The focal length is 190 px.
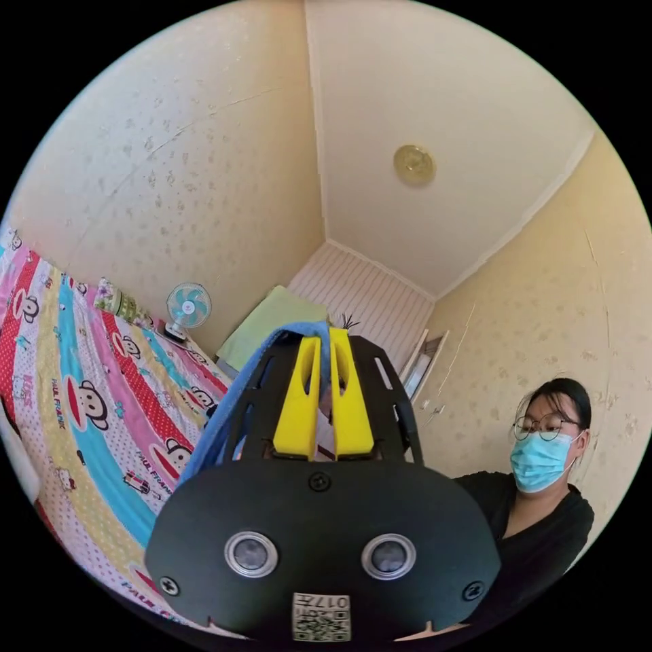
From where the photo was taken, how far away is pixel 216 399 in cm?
106.0
